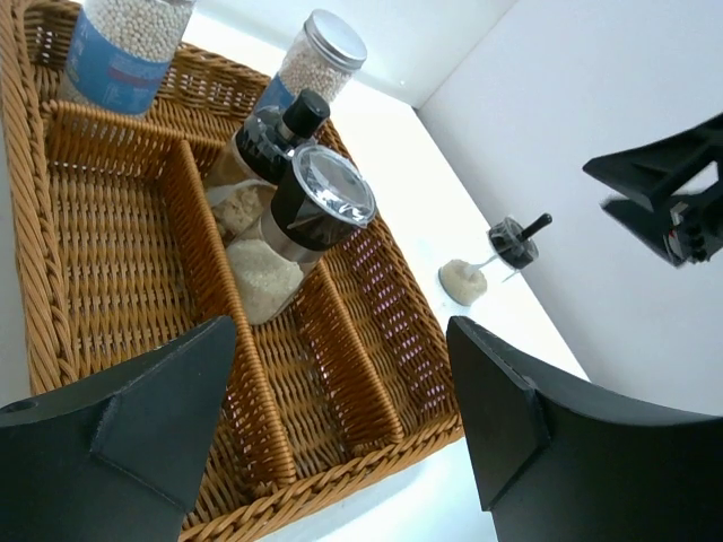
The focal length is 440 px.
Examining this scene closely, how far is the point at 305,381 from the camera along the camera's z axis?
1.107 feet

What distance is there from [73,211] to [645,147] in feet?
1.43

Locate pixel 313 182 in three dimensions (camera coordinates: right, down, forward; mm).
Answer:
(-23, -55, 255)

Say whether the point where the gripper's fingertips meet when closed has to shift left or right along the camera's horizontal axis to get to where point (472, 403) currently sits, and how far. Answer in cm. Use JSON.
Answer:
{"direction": "right", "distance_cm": 3.7}

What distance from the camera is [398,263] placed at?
0.41 m

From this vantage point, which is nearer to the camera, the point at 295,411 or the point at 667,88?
the point at 295,411

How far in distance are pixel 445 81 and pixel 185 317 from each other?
83.1cm

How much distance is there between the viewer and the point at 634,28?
27.25 inches

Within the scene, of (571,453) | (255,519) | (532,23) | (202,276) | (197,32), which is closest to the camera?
(571,453)

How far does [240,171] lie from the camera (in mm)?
306

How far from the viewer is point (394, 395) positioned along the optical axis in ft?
1.26

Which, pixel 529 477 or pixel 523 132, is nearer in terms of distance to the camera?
pixel 529 477

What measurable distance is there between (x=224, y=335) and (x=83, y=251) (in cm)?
20.3

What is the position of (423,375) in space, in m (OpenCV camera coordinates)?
(0.062, 0.086, 0.388)

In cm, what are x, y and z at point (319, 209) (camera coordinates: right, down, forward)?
(-1.9, -3.9, 25.0)

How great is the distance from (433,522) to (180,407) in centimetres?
31.4

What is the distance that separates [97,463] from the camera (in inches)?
2.83

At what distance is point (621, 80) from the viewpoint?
0.71 metres

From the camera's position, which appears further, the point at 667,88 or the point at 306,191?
the point at 667,88

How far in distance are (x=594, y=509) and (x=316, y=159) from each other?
239mm

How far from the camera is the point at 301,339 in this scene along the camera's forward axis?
0.35 meters

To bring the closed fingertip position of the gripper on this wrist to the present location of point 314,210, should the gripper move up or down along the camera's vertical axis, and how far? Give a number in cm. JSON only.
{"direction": "up", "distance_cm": 5.5}

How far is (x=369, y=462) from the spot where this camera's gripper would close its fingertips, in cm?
15.4

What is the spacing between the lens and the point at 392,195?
631mm

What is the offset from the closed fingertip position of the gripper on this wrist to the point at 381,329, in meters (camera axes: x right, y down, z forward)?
(0.031, 0.032, 0.269)

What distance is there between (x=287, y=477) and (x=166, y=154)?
0.25 m

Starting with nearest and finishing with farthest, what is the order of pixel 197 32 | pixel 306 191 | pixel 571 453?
pixel 571 453 → pixel 306 191 → pixel 197 32
